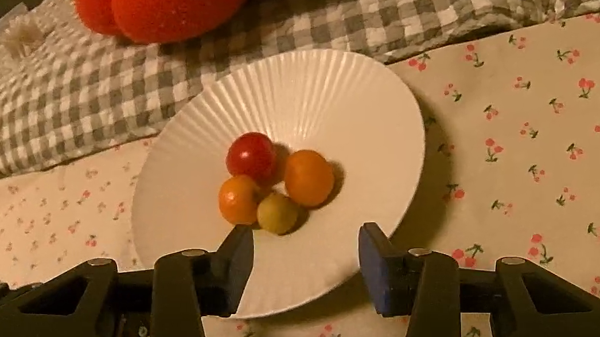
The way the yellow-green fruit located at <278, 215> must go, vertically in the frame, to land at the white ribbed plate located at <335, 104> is up.
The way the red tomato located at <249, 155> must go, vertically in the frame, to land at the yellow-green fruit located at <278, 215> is down.
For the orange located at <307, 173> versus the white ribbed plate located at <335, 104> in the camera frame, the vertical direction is down.
